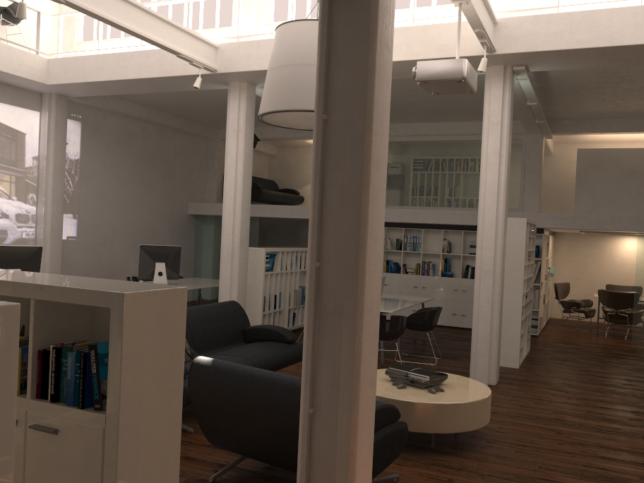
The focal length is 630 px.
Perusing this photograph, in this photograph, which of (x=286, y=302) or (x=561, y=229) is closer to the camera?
(x=286, y=302)

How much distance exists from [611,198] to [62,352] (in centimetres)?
1483

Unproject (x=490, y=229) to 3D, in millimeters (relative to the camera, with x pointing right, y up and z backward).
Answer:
(2631, 182, -9776)

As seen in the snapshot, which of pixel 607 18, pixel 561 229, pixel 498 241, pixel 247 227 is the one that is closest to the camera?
pixel 607 18

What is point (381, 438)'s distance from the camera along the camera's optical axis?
537cm

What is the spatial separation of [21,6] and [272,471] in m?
5.95

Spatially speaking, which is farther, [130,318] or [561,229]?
[561,229]

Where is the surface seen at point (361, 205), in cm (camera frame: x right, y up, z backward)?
(25, 23, -395)

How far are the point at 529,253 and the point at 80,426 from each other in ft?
33.5

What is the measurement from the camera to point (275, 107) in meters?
7.28

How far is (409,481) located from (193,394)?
2.15 metres

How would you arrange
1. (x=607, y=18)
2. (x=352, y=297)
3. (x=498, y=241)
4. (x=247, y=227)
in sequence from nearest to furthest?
(x=352, y=297)
(x=607, y=18)
(x=498, y=241)
(x=247, y=227)

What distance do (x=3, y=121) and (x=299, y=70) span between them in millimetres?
8401

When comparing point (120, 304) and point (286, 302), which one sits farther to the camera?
point (286, 302)

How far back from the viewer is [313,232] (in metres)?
4.08

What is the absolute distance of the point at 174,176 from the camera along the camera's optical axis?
1806 cm

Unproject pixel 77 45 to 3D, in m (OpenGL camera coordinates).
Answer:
(-5.36, 4.30, -13.75)

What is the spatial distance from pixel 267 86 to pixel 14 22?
7.50m

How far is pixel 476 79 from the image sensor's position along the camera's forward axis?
286 inches

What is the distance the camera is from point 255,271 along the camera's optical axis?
40.9 feet

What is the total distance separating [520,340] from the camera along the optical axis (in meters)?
11.2

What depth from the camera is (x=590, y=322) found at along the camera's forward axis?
57.5 feet

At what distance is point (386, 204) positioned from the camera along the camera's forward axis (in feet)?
56.9
